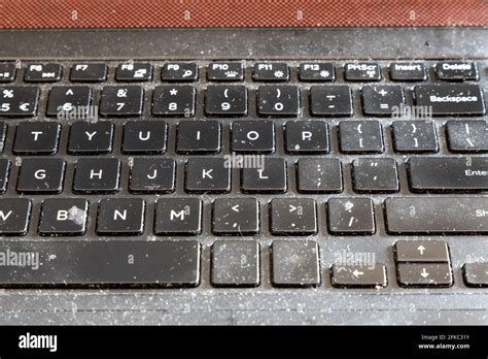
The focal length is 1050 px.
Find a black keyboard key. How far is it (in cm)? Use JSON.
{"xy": [358, 275], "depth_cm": 30.9}
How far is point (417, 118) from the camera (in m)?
0.337
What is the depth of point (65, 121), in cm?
33.8
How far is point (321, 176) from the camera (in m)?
0.325
